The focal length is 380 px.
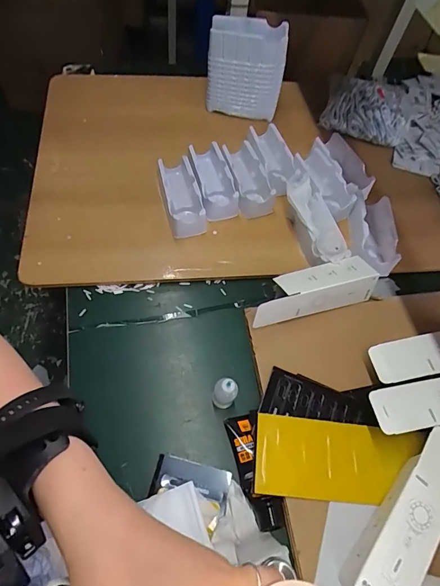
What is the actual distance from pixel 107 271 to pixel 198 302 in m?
0.187

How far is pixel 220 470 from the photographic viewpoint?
55.8cm

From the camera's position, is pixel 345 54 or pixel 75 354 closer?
pixel 75 354

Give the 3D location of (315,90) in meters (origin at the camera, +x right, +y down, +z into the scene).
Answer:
(0.308, -0.654, 1.219)

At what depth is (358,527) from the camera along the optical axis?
1.686 feet

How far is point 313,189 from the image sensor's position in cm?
73.9

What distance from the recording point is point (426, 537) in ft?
1.540

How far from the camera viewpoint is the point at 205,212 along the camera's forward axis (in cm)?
72.0

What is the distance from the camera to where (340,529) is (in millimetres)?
513

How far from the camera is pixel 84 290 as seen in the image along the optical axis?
26.72 inches

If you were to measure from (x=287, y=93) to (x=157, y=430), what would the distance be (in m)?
0.854

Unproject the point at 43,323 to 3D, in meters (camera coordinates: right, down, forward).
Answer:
(-0.633, 0.108, 1.357)

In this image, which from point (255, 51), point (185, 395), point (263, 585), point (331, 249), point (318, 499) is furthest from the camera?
point (255, 51)

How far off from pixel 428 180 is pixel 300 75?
53.7cm

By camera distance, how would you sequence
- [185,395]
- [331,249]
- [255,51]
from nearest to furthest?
[185,395], [331,249], [255,51]

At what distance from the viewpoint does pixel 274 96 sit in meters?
0.886

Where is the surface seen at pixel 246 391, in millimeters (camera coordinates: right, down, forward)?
(43, 162, 621)

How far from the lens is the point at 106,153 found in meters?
0.858

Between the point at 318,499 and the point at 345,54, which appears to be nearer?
the point at 318,499

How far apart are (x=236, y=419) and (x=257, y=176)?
1.665ft

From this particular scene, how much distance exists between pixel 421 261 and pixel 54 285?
72.2cm

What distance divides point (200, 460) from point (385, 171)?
30.57 inches

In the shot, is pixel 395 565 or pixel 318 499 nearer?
pixel 395 565
